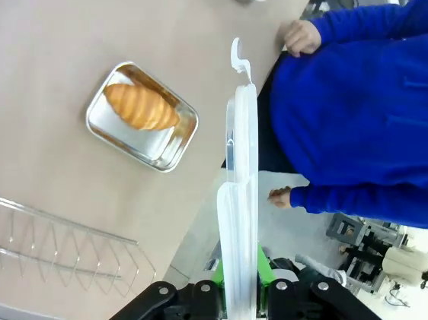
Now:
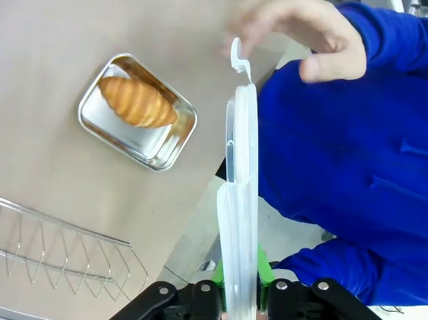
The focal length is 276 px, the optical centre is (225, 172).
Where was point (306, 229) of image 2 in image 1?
[311, 224]
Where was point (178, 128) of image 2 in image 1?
[181, 130]
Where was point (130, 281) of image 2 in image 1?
[139, 278]
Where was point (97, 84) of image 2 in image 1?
[103, 91]
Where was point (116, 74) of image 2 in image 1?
[120, 81]
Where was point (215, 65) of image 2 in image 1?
[214, 68]
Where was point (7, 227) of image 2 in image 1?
[20, 230]
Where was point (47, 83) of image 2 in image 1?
[54, 91]
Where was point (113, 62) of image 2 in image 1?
[117, 70]
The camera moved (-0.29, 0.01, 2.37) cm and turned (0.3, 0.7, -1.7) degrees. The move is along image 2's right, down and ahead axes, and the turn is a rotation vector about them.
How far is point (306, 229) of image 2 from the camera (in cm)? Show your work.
In image 1: (311, 224)
Lens distortion: small
Without the rotation = (311, 224) rotated by (-0.3, -0.7, 1.7) degrees = (306, 228)
Parallax in y = 228 - 229 = -1 px, too small to triangulate
Depth by eye ~ 279.5 cm
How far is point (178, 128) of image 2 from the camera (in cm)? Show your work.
In image 1: (181, 130)
Lens distortion: small
Without the rotation = (181, 130) rotated by (-0.3, -0.7, 1.7) degrees = (179, 130)
Parallax in y = 130 - 128 = 2 px, too small to triangulate
Depth by eye ~ 48.7 cm
